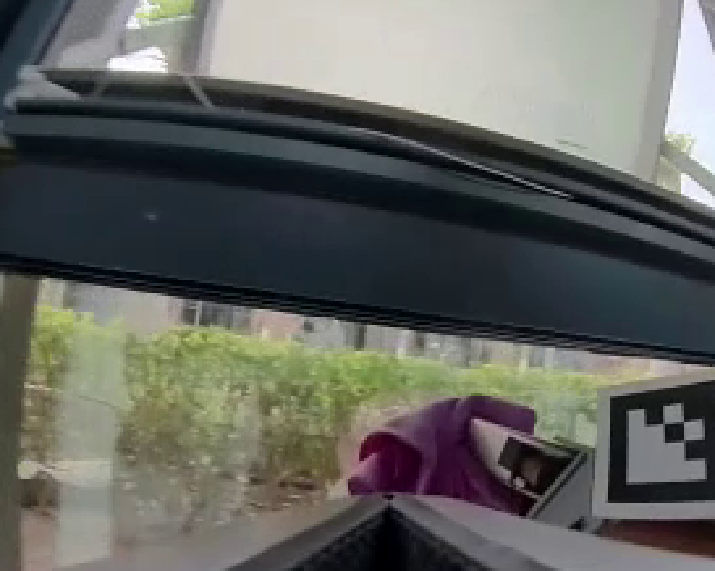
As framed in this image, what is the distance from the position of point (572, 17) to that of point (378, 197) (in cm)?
61.2

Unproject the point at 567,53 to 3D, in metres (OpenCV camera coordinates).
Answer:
(0.334, -0.383, 0.546)

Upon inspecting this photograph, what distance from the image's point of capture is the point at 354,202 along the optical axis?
0.732 ft

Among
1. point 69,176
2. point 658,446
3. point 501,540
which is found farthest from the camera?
point 69,176

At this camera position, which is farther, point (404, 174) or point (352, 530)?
point (404, 174)

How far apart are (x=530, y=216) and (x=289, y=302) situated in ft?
0.504

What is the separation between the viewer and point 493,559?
6.7 centimetres

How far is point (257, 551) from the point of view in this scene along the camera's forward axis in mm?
74

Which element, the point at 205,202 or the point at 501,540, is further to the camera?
the point at 205,202

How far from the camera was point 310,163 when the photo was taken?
206 mm

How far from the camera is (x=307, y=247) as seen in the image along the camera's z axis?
21.9cm

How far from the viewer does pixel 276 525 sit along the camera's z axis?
87 millimetres

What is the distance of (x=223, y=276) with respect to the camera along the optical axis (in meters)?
0.211

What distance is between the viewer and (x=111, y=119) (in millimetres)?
192

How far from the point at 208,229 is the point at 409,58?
460 mm

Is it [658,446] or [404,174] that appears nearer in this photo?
[658,446]

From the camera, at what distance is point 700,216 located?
259mm

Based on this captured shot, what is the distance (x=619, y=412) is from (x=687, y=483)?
4.4cm

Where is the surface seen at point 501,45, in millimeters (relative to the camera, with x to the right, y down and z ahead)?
(216, -372, 536)

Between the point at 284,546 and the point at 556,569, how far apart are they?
5.7 centimetres

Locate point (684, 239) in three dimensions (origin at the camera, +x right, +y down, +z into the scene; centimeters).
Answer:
(24.6, -3.7, 24.4)

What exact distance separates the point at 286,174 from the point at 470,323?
13.9 centimetres

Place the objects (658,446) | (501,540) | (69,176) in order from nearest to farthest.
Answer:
1. (501,540)
2. (658,446)
3. (69,176)
